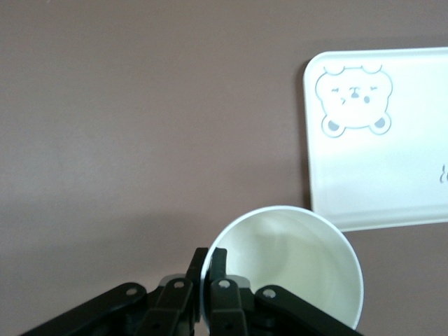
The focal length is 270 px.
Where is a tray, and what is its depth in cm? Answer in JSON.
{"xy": [376, 103], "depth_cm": 34.5}
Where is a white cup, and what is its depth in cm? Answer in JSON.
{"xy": [285, 246], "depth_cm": 19.9}
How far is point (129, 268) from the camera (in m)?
0.327
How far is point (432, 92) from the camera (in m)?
0.350
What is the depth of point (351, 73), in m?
0.341
